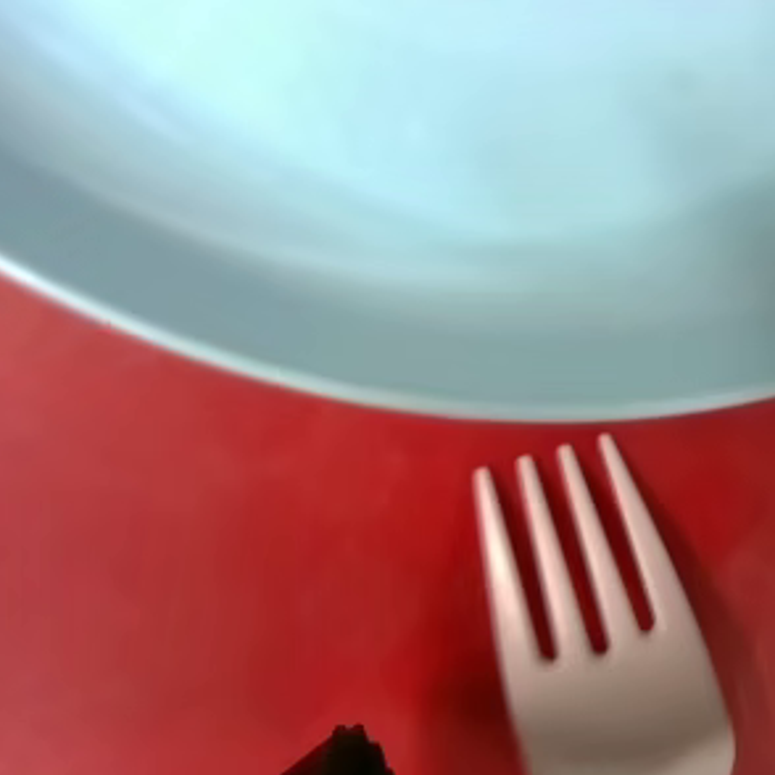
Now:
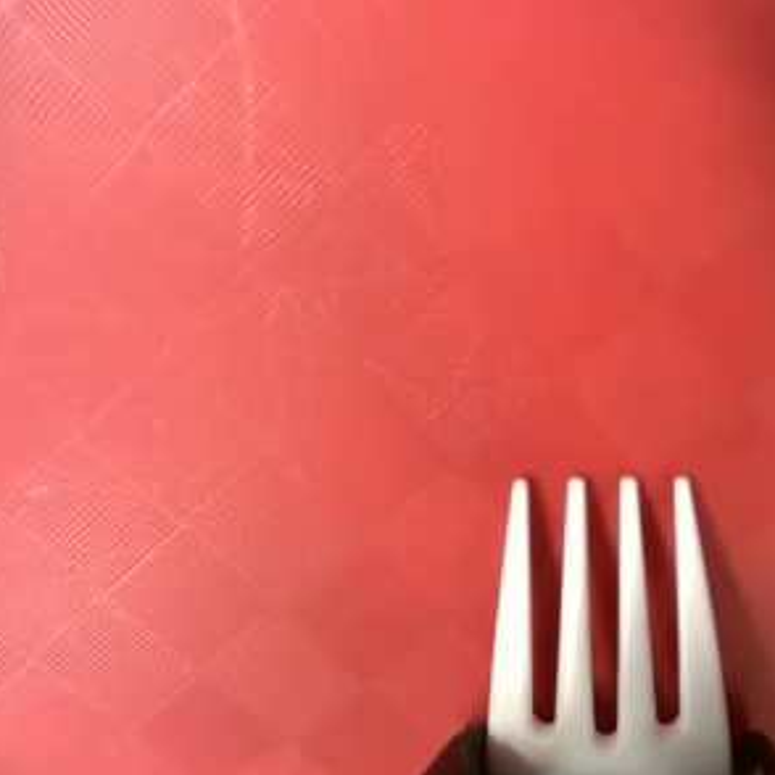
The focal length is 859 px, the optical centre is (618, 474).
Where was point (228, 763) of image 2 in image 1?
out of view
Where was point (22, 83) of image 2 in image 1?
out of view
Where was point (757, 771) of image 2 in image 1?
on the gripper
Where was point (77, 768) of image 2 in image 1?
out of view
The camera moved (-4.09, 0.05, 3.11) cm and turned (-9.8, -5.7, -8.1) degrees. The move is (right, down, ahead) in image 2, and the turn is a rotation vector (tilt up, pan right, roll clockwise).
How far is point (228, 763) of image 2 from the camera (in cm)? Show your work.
In image 1: out of view, so can't triangulate
Depth ≈ 9.8 cm
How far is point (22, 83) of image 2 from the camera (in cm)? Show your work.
In image 1: out of view, so can't triangulate
Depth ≈ 6.9 cm
